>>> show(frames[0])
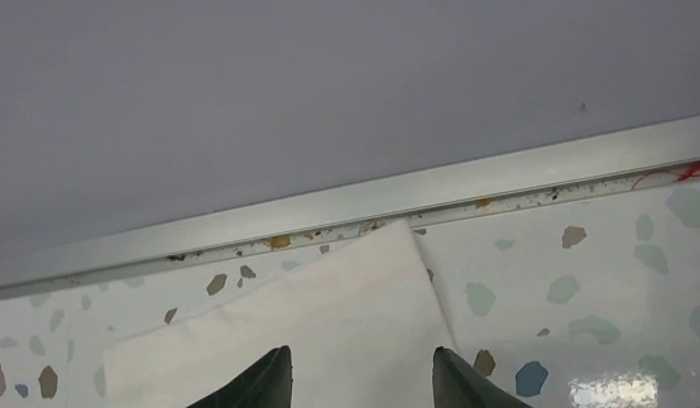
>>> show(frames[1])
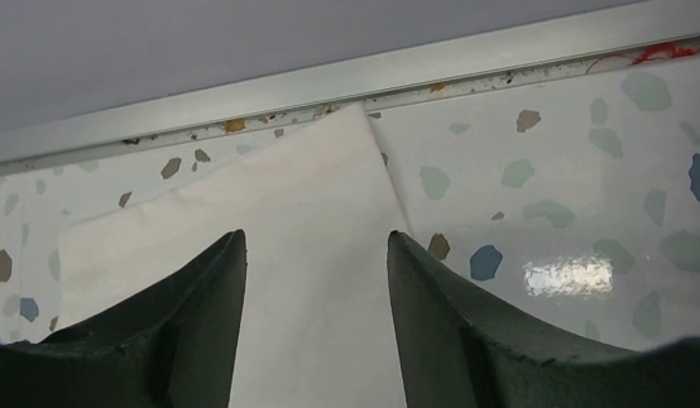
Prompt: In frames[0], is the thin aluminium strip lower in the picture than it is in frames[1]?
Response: yes

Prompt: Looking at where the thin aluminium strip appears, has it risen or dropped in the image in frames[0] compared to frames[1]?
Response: dropped

